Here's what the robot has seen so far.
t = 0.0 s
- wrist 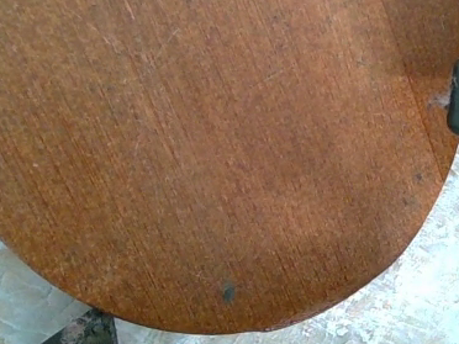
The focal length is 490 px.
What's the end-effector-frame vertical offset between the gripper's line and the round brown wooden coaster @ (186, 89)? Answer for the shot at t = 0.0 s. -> Up: 4.4 centimeters
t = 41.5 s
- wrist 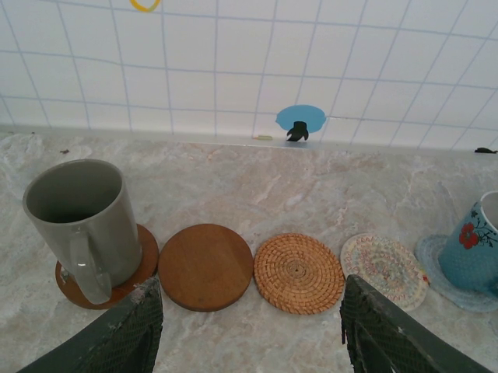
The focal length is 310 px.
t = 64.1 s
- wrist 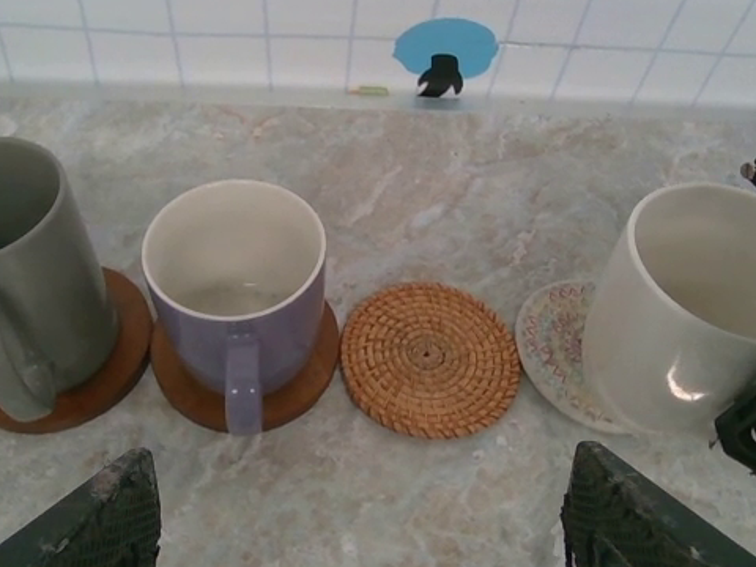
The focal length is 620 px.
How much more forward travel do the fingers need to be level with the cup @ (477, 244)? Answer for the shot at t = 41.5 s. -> 17.9 centimeters
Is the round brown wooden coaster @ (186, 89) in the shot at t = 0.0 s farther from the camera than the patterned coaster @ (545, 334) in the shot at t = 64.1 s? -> Nope
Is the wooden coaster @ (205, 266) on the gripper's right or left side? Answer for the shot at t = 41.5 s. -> Left
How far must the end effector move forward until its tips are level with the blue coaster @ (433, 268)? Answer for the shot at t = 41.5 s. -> 22.0 centimeters
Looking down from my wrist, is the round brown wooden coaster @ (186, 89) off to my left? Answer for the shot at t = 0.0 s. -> Yep
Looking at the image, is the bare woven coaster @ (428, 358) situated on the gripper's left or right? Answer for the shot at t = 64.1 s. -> Right
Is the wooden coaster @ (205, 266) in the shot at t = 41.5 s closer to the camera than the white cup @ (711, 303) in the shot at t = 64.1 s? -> Nope
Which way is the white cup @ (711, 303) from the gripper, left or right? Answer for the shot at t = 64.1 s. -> Right
